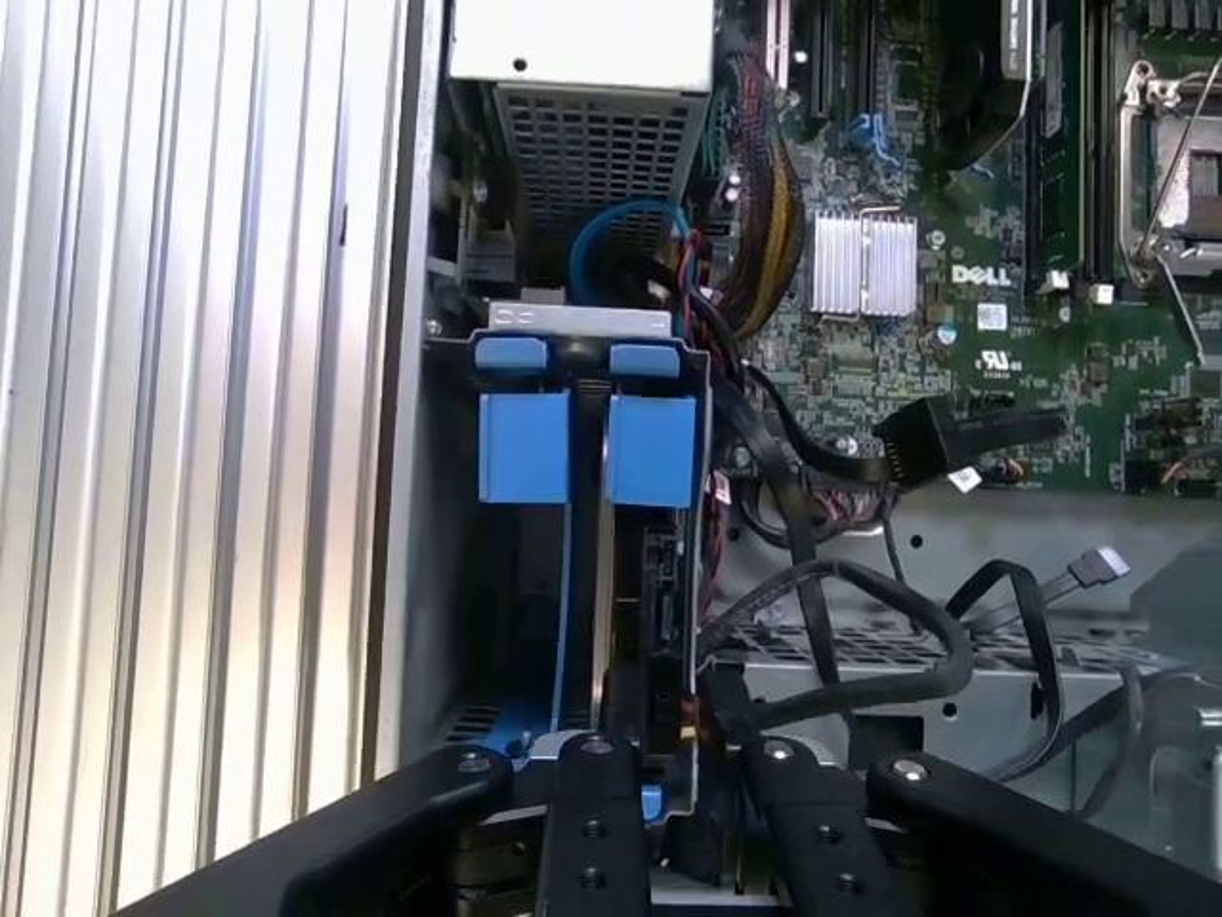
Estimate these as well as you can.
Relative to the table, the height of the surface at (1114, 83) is four centimetres.
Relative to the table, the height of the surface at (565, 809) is twenty-four centimetres.
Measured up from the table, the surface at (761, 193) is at eleven centimetres.
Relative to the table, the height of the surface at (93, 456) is zero centimetres.
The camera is thirty-four centimetres above the table.
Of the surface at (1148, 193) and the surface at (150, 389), the surface at (1148, 193) is higher.
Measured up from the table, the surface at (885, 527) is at two centimetres.
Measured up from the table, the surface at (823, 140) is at three centimetres.
